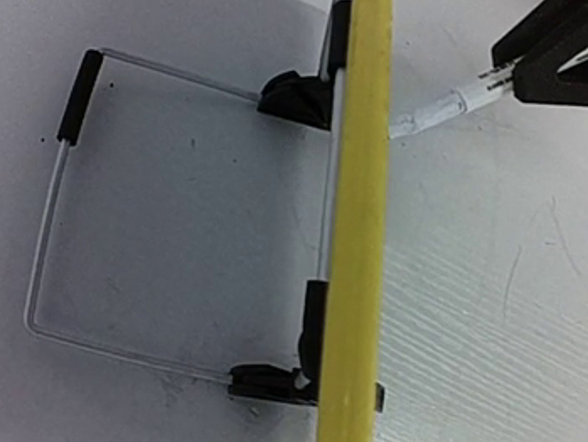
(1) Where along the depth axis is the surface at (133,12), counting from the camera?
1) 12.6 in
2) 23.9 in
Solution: 1
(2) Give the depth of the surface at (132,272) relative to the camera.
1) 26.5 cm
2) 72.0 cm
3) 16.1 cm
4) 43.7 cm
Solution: 1
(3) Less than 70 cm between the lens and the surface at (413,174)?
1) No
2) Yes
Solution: 2
